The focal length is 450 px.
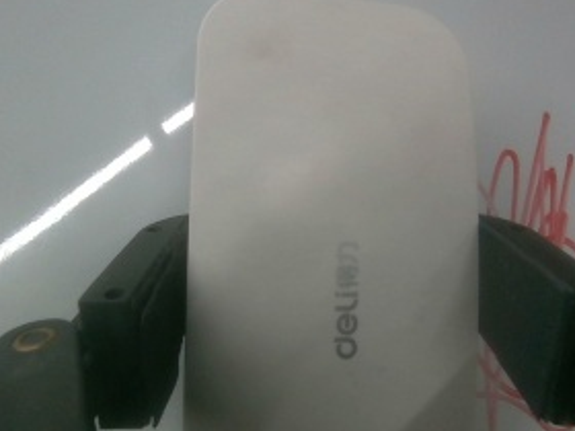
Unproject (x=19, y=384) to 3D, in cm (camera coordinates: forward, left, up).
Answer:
(5.6, 3.4, -2.1)

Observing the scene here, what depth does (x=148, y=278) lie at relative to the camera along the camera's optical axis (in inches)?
3.02

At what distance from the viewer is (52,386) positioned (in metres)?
0.055

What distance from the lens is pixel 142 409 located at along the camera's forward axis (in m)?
0.073

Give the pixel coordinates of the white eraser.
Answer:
(329, 241)

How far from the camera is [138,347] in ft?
0.228

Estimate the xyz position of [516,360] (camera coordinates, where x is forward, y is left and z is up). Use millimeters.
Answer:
(82, -42, -27)

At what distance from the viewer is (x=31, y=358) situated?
6.1cm

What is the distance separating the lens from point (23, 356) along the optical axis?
0.061m

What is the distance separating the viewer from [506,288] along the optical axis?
0.282 feet

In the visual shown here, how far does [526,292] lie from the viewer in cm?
7.9
